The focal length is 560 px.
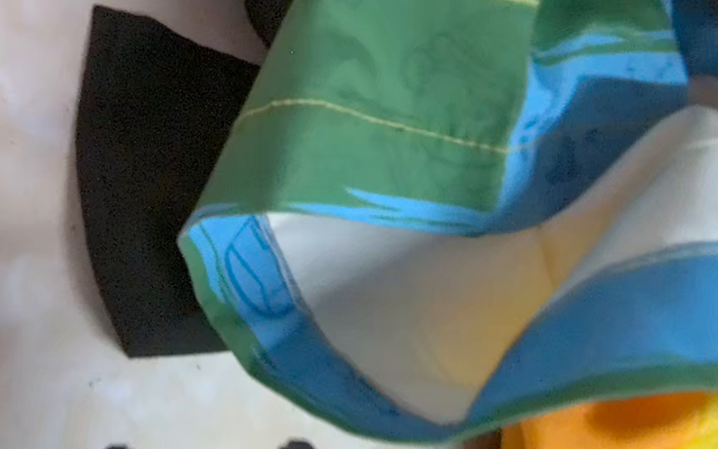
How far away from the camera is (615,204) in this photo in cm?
14.7

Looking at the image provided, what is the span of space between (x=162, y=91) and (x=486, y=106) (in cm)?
9.2

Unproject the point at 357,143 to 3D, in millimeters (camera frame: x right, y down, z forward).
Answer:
(-1, -16, 117)

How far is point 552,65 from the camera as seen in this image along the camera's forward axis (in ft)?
0.481

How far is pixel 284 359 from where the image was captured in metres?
0.133

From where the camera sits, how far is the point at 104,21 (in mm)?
151

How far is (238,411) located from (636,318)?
9.7 centimetres

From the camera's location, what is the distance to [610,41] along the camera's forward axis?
158mm

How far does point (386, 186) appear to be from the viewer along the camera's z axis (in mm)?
122

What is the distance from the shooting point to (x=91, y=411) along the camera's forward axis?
0.129 m

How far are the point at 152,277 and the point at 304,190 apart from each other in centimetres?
6.0

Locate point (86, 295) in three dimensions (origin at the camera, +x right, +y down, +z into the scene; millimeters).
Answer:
(-69, 17, 133)

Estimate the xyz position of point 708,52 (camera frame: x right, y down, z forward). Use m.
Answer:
(0.094, -0.047, 0.187)

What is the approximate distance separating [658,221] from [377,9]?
6.8 cm

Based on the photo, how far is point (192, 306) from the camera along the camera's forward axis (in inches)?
6.00

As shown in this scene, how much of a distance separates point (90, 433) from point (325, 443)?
0.249ft

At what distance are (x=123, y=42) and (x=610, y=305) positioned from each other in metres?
0.134

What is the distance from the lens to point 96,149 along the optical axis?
141 mm
